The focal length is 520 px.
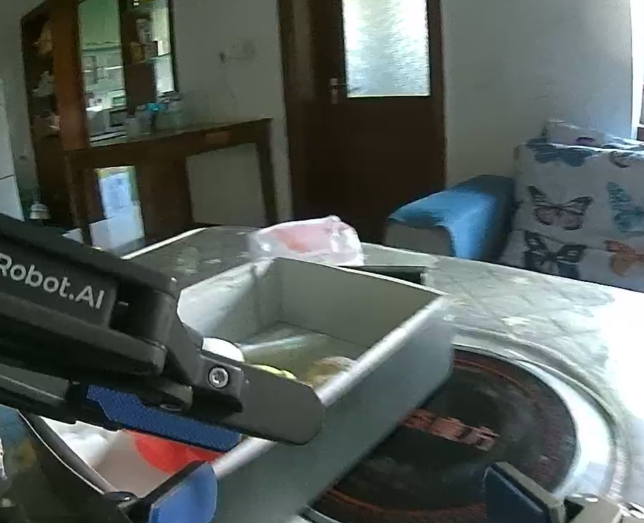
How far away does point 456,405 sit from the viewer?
377 millimetres

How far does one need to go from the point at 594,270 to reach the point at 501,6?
1135 mm

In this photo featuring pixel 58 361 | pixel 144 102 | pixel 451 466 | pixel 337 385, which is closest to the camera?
pixel 58 361

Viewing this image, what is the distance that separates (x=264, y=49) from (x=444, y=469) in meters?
2.62

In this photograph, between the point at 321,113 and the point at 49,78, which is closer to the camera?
the point at 321,113

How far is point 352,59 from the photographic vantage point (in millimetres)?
2645

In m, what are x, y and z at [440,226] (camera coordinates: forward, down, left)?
(1.370, -0.096, -0.310)

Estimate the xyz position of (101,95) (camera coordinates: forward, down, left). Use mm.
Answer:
(4185, -1510, 1922)

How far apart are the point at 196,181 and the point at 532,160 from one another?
2.08 m

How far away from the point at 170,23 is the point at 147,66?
50.0 centimetres

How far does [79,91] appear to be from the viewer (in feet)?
13.09

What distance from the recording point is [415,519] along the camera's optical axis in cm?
27.2

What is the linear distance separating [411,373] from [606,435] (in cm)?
15.1

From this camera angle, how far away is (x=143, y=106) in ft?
9.19

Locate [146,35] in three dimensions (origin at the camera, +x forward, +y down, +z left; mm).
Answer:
(3276, -1600, 1209)

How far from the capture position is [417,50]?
2420 mm

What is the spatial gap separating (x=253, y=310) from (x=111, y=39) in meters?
4.25

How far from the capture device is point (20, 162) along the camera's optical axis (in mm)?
4083

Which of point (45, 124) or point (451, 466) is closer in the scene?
point (451, 466)

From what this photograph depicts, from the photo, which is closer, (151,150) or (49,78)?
(151,150)

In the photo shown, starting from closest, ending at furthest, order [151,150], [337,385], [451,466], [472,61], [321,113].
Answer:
[337,385]
[451,466]
[472,61]
[151,150]
[321,113]

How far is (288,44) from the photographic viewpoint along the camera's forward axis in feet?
8.17

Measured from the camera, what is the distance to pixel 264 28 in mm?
2546
